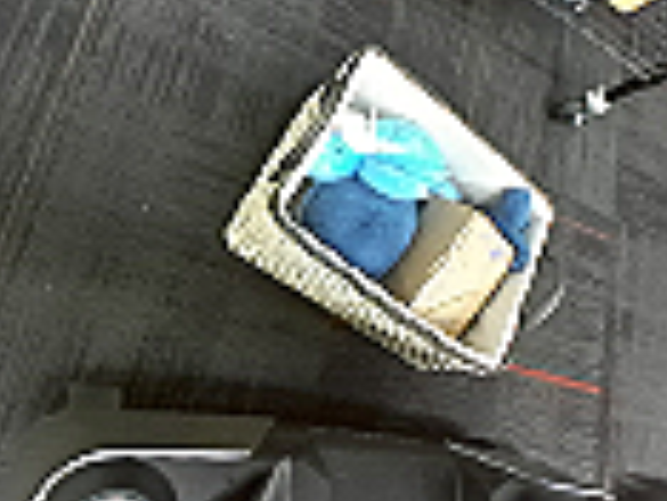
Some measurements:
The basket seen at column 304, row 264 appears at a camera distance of 631 mm.
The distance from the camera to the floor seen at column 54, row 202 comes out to 624 mm.
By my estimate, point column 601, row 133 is 1136 mm from the camera.
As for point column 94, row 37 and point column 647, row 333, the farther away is point column 647, row 333.
